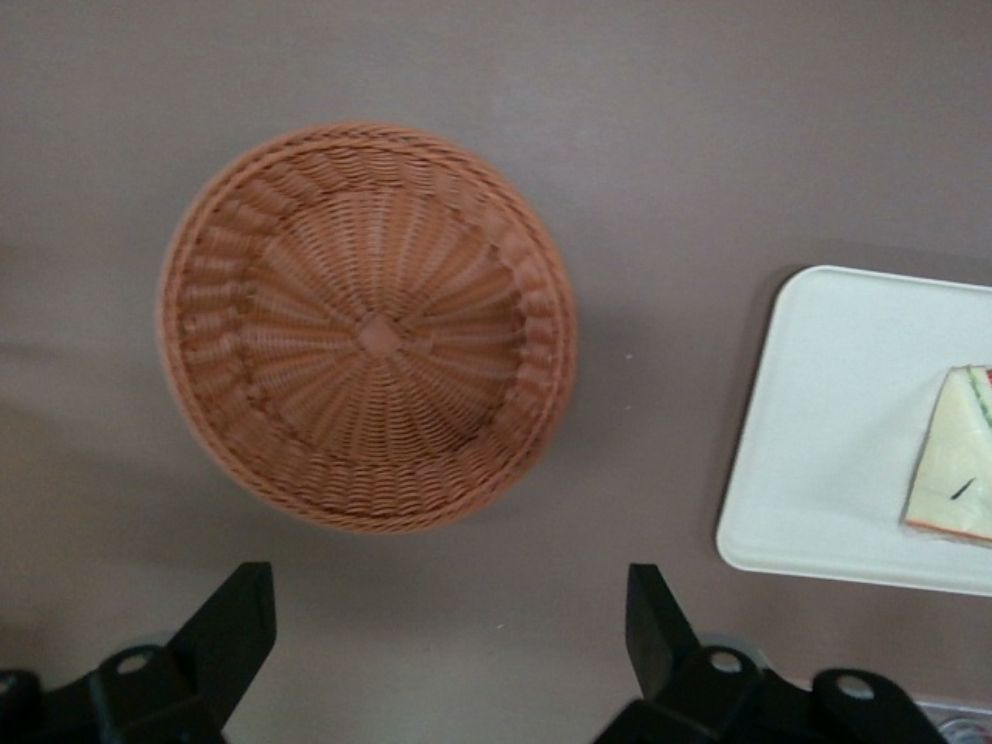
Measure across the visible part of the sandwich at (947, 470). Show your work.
Real size ≈ 12.5 cm
Opposite edges: (947, 375), (947, 532)
Apparent size = 532 - 375 = 157 px
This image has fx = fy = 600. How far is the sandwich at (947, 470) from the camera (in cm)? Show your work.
Depth = focal length × real size / apparent size = 600 × 12.5 / 157 = 47.8 cm
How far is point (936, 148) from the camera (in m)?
0.439
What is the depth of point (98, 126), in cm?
43.5
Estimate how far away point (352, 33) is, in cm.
41.9
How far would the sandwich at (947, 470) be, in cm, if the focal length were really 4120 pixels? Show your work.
Depth = focal length × real size / apparent size = 4120 × 12.5 / 157 = 328.0 cm
